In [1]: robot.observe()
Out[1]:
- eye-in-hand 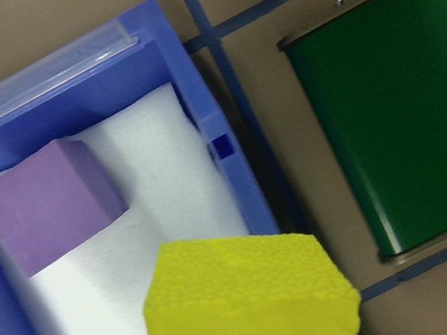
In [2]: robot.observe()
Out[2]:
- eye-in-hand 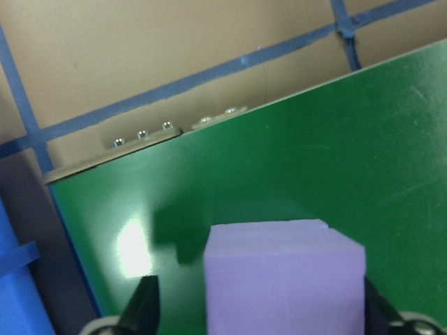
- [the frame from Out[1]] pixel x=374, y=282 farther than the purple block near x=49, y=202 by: 102 mm.
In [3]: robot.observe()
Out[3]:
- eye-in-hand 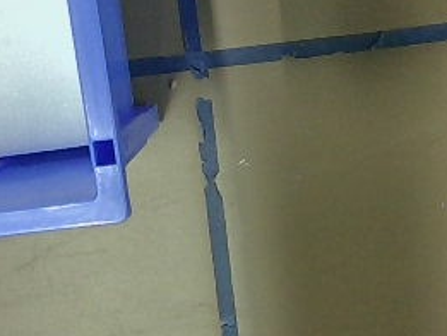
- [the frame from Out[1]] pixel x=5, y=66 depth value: 326 mm.
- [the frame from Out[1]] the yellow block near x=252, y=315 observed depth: 116 mm.
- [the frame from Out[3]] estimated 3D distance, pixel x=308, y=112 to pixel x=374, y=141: 41 mm.
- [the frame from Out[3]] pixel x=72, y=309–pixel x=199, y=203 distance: 101 mm.
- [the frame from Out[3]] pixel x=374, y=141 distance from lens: 455 mm.
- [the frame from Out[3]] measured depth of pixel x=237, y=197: 465 mm.
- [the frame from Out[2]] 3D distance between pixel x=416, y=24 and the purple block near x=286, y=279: 217 mm.
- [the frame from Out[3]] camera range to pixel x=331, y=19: 444 mm.
